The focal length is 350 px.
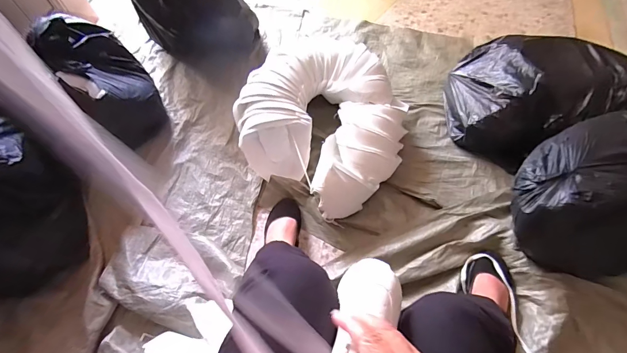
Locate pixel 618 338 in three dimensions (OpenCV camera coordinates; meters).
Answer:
(0.648, 0.345, 0.741)

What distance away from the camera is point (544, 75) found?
36.19 inches

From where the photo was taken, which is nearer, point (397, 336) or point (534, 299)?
point (397, 336)

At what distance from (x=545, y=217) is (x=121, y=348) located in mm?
922

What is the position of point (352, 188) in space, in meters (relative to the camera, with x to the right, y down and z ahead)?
(0.098, 0.031, 0.880)

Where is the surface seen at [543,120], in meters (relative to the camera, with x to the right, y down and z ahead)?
(0.592, -0.144, 0.895)

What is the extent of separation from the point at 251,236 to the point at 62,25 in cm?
76.9

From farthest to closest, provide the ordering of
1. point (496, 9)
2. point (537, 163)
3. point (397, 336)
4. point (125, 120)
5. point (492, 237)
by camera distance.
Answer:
point (496, 9) → point (125, 120) → point (492, 237) → point (537, 163) → point (397, 336)

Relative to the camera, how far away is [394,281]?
1.277ft

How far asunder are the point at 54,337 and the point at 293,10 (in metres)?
1.311

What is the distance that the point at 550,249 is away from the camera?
730 mm

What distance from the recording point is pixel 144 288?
2.647 ft

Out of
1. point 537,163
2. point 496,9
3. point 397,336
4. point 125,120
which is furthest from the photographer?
point 496,9

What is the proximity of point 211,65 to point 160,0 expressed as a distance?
0.794ft

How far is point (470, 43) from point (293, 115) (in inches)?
29.52

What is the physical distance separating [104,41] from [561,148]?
123.1 centimetres

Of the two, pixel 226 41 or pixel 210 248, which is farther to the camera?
pixel 226 41

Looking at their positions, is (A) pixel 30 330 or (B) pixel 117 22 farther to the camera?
(B) pixel 117 22

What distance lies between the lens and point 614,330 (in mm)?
747

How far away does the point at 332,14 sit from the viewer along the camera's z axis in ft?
4.528

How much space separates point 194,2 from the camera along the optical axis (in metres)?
1.063

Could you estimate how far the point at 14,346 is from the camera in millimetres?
773

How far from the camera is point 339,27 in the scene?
134.1cm
